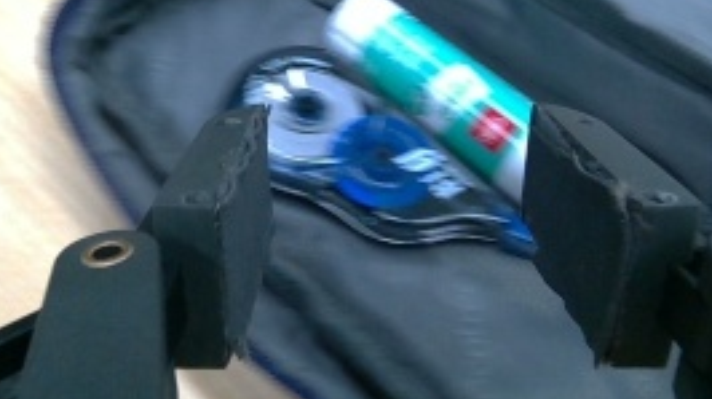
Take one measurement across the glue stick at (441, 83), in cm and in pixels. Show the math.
Real size ~ 2.4 cm
Opposite edges: (416, 118), (464, 54)
Size in the image = sqrt((464 - 416)**2 + (118 - 54)**2) = 80 px
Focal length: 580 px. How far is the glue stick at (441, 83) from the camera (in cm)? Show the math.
Distance from the camera = focal length * real size / size in the image = 580 * 2.4 / 80 = 17.4 cm
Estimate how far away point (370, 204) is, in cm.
16.1
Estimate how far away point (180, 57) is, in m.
0.189
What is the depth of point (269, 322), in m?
0.133
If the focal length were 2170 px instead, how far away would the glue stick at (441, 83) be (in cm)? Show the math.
Distance from the camera = focal length * real size / size in the image = 2170 * 2.4 / 80 = 65.1 cm
